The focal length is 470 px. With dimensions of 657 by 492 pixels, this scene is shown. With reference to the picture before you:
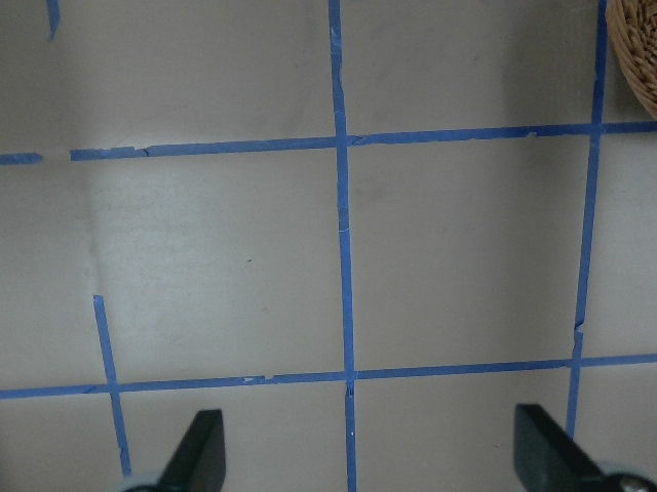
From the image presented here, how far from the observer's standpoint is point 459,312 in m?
0.480

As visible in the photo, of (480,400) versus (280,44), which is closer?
(280,44)

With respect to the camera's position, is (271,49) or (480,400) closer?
(271,49)

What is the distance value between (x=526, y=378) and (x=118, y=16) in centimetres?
52.4

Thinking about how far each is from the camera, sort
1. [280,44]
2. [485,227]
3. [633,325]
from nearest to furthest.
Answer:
[280,44]
[485,227]
[633,325]

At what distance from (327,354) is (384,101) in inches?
10.03

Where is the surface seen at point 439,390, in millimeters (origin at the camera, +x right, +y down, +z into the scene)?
(111, 156, 501)

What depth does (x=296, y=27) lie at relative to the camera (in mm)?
413

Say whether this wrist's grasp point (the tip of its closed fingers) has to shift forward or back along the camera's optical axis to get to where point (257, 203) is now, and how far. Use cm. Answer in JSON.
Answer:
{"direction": "forward", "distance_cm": 28.9}

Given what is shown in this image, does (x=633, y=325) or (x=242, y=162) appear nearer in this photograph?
(x=242, y=162)

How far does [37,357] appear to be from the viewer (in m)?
0.482

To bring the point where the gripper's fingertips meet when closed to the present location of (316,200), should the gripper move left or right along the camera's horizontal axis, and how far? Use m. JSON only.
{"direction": "left", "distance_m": 0.028}

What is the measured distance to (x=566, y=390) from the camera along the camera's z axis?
0.505m

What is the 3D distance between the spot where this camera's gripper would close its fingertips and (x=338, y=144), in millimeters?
316

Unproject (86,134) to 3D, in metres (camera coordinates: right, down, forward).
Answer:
(-0.225, -0.098, 0.430)

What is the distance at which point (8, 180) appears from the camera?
43.9 cm

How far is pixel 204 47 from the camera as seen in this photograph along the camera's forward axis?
0.415 m

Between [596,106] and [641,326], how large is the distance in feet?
0.763

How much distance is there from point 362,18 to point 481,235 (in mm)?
227

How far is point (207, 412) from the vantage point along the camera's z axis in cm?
14.0

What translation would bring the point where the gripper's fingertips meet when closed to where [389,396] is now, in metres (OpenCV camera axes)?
(0.047, 0.103, 0.342)

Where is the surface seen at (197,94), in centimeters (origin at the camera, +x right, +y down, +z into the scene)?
(-12.2, -13.2, 42.4)

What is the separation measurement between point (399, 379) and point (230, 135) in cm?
29.9

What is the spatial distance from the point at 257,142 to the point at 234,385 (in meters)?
0.250

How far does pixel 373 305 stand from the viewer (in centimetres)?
47.6

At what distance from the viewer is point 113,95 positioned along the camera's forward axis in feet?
1.387

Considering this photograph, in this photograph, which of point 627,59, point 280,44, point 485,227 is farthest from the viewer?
point 485,227
